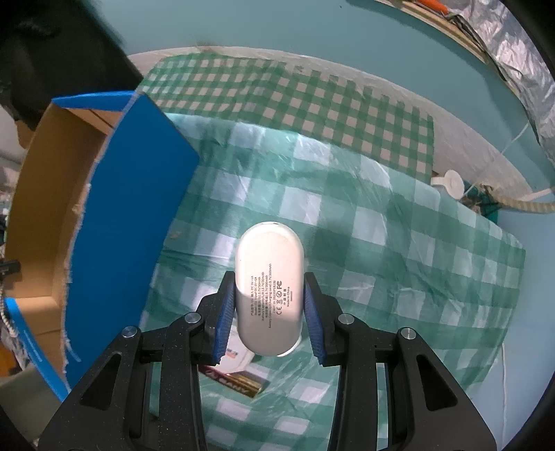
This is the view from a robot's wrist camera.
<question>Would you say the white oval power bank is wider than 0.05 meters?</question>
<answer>nope</answer>
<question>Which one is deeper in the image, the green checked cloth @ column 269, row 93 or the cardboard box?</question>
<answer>the green checked cloth</answer>
